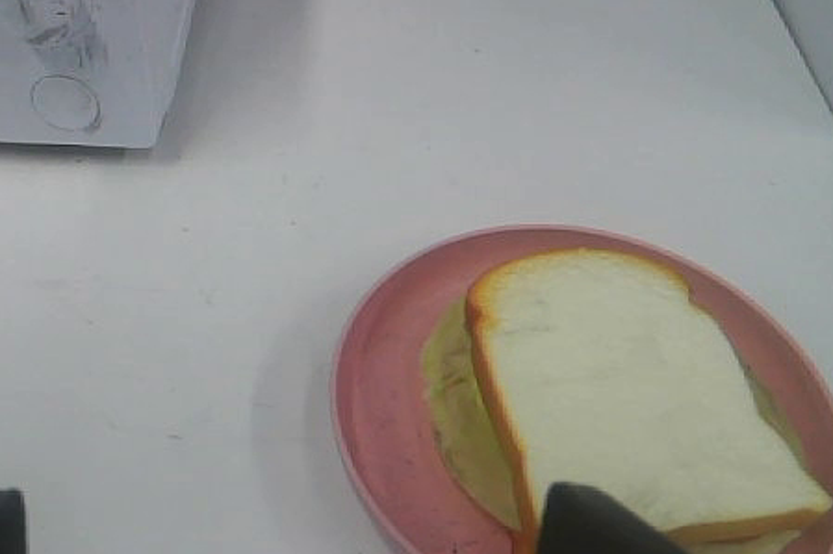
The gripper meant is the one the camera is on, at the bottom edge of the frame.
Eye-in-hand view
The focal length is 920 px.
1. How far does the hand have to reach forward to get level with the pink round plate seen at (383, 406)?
27.1cm.
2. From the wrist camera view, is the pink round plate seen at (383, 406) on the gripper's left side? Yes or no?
No.
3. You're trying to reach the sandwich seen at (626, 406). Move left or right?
Right.
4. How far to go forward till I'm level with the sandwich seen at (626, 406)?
22.3cm.
